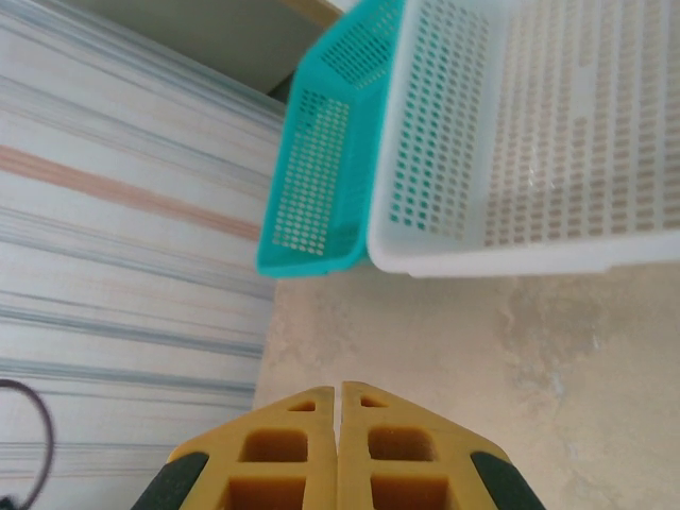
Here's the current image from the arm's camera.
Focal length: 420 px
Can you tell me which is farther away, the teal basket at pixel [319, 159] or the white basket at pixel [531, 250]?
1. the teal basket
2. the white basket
1
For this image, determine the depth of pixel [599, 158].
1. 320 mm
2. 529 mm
1
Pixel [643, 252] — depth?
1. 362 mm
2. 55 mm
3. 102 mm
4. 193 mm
4
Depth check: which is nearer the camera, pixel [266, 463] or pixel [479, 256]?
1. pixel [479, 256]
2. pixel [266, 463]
2
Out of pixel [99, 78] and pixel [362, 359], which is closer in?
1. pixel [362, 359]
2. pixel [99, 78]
1
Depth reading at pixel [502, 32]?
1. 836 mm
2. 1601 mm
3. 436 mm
3
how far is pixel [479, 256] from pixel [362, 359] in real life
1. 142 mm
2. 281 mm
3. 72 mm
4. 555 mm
2
